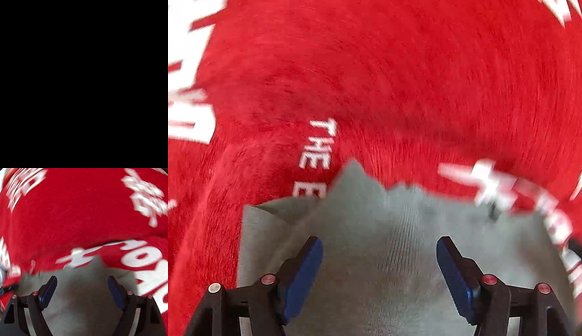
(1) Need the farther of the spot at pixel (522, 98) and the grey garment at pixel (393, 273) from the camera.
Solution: spot at pixel (522, 98)
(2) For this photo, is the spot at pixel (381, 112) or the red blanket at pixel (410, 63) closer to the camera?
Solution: red blanket at pixel (410, 63)
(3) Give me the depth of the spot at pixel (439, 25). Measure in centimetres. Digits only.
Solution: 15.1
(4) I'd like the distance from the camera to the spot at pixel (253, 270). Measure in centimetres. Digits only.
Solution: 10.9
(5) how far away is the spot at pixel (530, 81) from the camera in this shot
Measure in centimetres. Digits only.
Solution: 17.3
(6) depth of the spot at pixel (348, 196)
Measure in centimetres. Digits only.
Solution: 17.8
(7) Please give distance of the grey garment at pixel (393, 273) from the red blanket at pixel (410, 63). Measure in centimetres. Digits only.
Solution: 19.1
